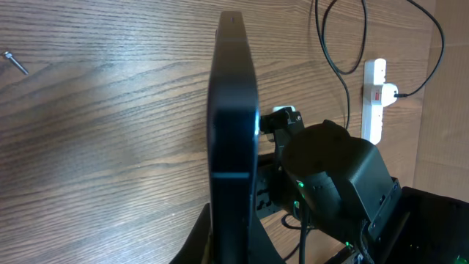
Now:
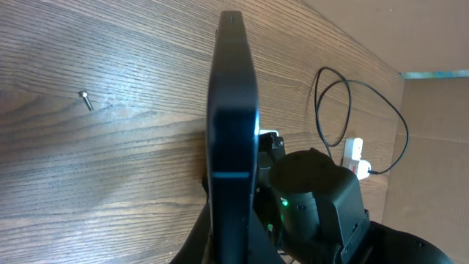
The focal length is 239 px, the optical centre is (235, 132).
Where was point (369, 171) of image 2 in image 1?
[396, 94]
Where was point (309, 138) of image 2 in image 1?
[317, 68]
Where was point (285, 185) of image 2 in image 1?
moved
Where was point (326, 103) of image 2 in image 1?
[333, 21]
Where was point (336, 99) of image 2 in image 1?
[347, 14]
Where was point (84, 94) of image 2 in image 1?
[8, 55]
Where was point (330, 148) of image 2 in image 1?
[346, 77]
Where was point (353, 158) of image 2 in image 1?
[375, 83]
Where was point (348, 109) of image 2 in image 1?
[364, 25]
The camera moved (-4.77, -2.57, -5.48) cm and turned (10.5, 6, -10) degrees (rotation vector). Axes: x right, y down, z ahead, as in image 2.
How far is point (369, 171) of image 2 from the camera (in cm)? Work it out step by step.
Match in image 1: (396, 94)
Lens distortion: small
With the camera's turn undone = (396, 94) rotated by (-10.5, -6, 10) degrees = (362, 163)
Disparity in y = 163 - 171 = -8 px, too small to triangulate
Depth ≈ 63.1 cm
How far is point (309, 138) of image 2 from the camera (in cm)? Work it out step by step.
Match in image 1: (317, 68)
Lens distortion: small
With the camera's turn undone = (317, 68) rotated by (-10.5, -6, 10) degrees = (294, 126)
Disparity in x = 294 - 309 = -15 px
Pixels from centre = 294 - 235 = 59 px
Depth = (focal length * move right - pixels from centre * move ahead) / disparity = (239 * (-4.77) - 59 * (-5.48)) / (-15) = (-1140.03 - (-323.32)) / (-15) = -816.71 / (-15) = 54.4 cm
